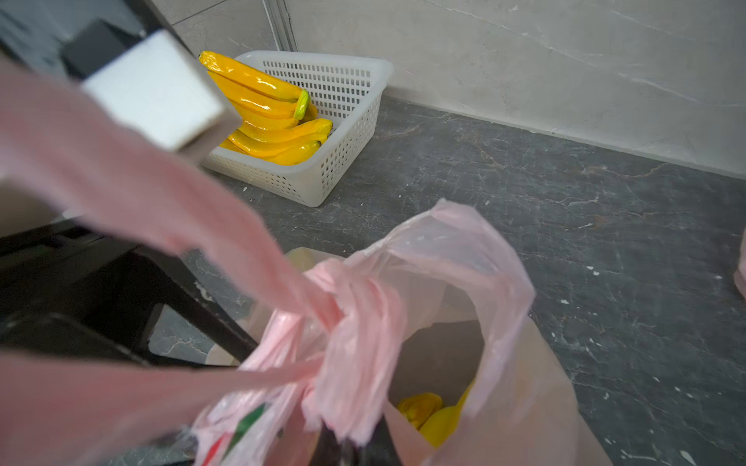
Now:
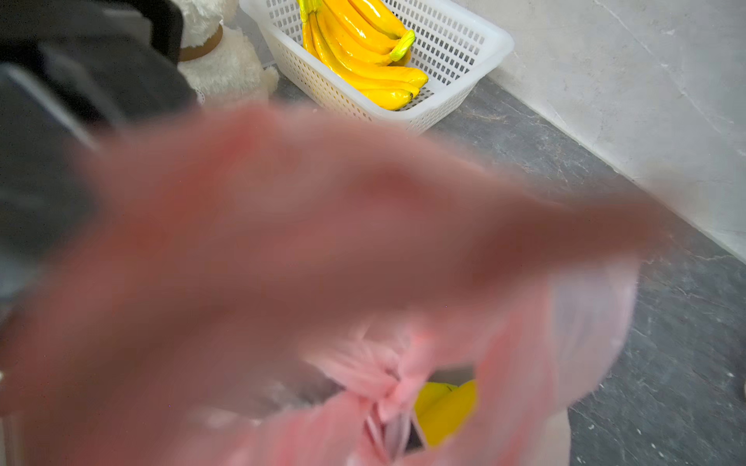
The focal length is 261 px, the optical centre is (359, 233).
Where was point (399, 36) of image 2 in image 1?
[297, 98]
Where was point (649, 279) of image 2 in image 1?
[601, 216]
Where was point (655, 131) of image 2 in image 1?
[547, 87]
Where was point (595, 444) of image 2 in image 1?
[617, 414]
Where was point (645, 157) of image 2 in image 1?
[551, 110]
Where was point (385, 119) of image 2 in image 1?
[295, 173]
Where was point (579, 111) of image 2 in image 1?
[480, 95]
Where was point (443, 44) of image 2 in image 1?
[340, 89]
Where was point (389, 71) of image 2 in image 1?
[298, 129]
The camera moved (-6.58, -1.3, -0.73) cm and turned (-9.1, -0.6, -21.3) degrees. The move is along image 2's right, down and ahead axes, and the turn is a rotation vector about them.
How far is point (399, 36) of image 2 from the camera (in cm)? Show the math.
Match in image 1: (297, 98)
Lens distortion: small, but non-square pixels can throw off triangulation
Estimated depth ~ 41.1 cm
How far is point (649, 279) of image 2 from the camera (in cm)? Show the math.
Match in image 1: (601, 216)
Lens distortion: small
Corrected for the turn = (601, 216) rotated by (9.1, 0.6, 21.3) degrees = (602, 265)
Parallax in x = 602 - 649 = -47 px
Pixels from centre = 602 - 359 = 243 px
Depth = (focal length * move right - pixels from centre * move ahead) / parallax = (261 * (-6.58) - 243 * (-0.73)) / (-47) = (-1717.38 - (-177.39)) / (-47) = -1539.99 / (-47) = 32.8 cm
